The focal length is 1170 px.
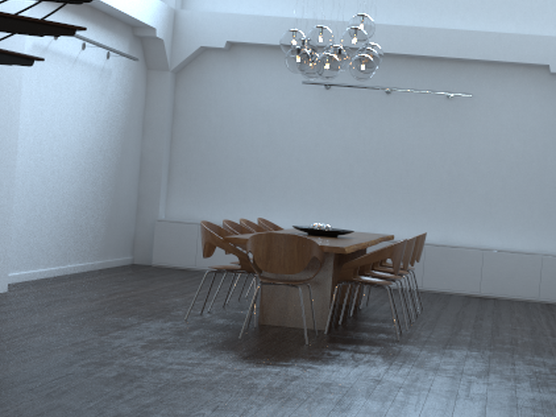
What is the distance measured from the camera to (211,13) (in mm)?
15374

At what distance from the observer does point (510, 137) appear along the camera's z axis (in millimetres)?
14940

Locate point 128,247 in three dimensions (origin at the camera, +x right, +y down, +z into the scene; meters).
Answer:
(-1.92, 0.51, 15.36)

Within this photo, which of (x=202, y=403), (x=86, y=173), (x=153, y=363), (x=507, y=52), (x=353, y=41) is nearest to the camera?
(x=202, y=403)

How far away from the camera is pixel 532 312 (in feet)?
42.9

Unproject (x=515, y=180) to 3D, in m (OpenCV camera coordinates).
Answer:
(3.07, -0.37, 14.92)

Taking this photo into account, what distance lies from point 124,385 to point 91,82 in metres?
7.48

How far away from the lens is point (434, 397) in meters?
6.92

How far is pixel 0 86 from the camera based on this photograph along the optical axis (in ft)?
34.6

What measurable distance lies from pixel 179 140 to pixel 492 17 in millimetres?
4418

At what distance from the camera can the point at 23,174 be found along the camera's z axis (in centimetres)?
1191

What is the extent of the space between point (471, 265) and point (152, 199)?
4262 millimetres

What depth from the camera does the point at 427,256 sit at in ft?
48.2

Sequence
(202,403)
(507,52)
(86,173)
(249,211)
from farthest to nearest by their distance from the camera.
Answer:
1. (249,211)
2. (507,52)
3. (86,173)
4. (202,403)

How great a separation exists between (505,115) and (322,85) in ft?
7.87

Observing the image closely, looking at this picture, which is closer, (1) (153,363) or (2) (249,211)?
(1) (153,363)

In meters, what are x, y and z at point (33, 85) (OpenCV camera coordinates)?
(-2.43, -1.23, 11.98)

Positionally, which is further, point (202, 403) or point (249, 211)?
point (249, 211)

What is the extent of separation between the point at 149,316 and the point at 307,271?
1.38 m

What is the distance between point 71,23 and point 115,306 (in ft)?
12.5

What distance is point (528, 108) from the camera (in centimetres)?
1489

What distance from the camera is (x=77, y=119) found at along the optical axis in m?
13.2
